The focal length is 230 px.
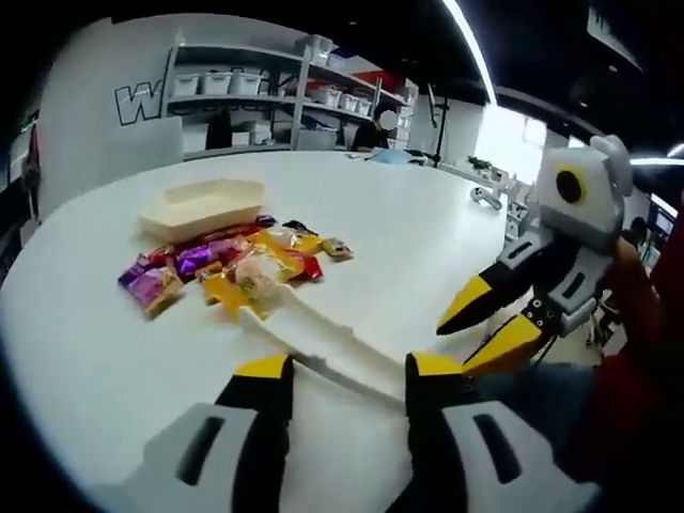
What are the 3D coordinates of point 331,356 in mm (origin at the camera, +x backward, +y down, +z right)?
(-130, 62, -9)

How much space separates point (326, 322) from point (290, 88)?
306.4 cm

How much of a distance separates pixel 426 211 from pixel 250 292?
1.304 feet

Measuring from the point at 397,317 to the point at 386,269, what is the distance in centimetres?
6.9

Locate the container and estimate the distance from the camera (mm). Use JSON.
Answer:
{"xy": [201, 206], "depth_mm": 302}

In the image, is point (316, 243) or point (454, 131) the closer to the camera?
point (316, 243)

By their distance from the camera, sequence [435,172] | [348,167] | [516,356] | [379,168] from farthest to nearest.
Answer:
[435,172], [379,168], [348,167], [516,356]

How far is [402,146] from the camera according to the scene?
166.65 inches

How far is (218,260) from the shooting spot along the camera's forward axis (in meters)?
0.181

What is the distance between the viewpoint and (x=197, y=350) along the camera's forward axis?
0.375ft

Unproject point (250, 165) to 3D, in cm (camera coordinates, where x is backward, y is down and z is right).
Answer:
(-71.0, -33.0, -34.3)

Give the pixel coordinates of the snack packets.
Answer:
[230,265]

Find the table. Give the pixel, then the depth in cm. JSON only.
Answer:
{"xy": [449, 235], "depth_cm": 34.5}

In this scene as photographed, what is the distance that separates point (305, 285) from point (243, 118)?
290.5 centimetres

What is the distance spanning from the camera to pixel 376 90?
2785mm

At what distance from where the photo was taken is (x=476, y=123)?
398.1 centimetres

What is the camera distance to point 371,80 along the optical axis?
323.8cm

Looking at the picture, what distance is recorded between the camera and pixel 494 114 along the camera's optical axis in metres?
3.603

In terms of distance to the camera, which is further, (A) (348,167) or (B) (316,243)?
(A) (348,167)

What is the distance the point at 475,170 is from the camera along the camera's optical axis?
299.6 centimetres
